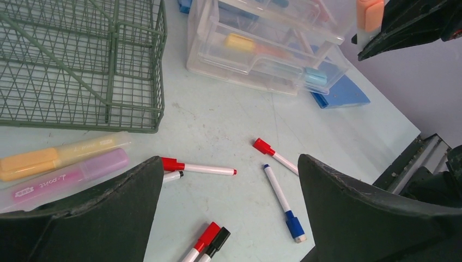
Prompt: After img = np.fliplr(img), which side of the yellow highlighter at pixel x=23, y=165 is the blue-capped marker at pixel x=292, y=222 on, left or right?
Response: Left

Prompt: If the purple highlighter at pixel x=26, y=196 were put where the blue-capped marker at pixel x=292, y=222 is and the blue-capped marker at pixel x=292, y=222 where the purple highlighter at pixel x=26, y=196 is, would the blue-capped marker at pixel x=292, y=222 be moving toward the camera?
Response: Yes

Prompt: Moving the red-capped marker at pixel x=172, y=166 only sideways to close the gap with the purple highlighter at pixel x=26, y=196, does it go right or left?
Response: Left

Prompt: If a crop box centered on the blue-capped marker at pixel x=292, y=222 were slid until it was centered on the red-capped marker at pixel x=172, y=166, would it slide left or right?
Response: Left

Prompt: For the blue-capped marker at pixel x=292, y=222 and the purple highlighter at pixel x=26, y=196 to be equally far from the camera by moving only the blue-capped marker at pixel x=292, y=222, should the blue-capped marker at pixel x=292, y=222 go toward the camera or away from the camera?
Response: Toward the camera

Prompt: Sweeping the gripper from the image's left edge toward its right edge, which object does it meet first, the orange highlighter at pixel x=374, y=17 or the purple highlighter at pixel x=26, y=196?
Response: The purple highlighter

